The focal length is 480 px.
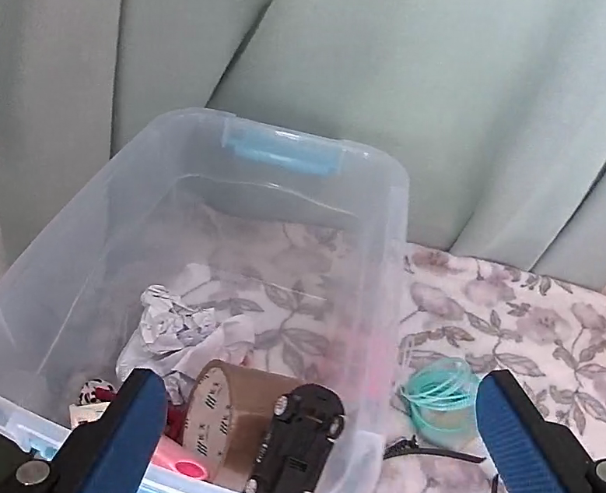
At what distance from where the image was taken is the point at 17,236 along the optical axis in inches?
13.55

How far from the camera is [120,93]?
37.3 cm

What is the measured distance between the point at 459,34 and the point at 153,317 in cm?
33.6

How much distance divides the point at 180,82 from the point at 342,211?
183 mm

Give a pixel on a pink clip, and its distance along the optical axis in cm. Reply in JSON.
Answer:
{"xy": [181, 462], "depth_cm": 22.6}

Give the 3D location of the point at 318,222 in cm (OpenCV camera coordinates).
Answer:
(1.4, -2.2, 43.4)

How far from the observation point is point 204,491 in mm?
164

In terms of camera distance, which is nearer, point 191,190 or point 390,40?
point 390,40

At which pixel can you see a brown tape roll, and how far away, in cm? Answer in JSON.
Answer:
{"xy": [228, 407], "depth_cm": 24.1}

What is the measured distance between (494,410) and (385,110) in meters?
0.356

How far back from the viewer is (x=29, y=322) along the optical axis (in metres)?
0.238

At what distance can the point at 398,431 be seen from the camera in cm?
37.3

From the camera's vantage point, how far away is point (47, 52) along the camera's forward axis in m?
0.277

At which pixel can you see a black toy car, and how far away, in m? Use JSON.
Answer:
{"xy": [302, 442], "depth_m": 0.216}

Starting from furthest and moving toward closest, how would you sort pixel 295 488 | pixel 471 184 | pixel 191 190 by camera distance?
pixel 471 184 > pixel 191 190 > pixel 295 488

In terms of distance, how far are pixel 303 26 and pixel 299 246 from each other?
0.247 meters

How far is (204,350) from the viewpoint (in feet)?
1.085

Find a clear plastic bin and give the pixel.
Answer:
(383,213)

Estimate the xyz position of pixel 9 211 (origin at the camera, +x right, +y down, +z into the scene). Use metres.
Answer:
(-0.232, -0.028, 0.326)

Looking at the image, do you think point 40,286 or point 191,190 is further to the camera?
point 191,190

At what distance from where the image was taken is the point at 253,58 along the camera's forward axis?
39.3cm
